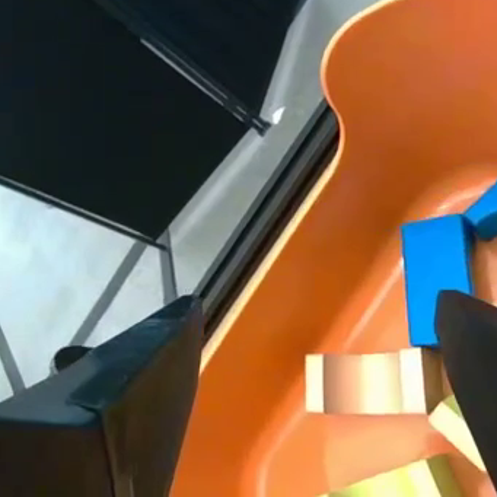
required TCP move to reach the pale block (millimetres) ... right by 34, then down by 87, then forward by 93
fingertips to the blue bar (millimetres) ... 126
